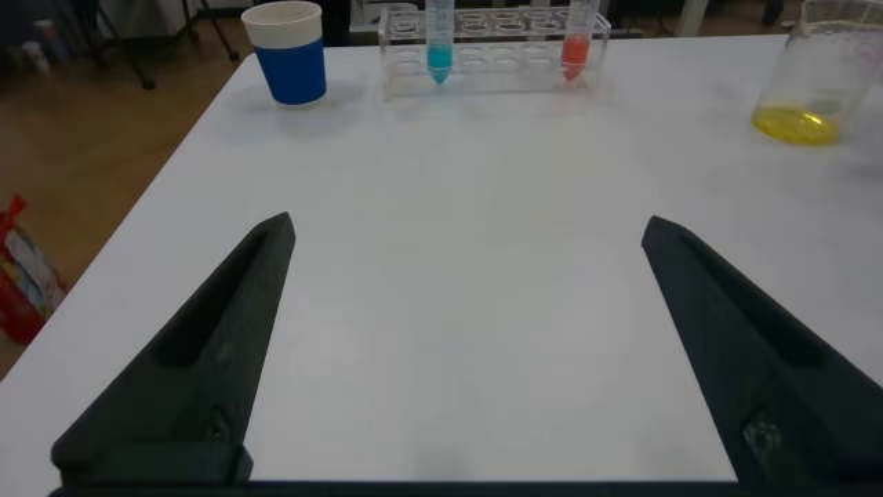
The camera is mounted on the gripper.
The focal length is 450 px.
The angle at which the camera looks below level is 44°.
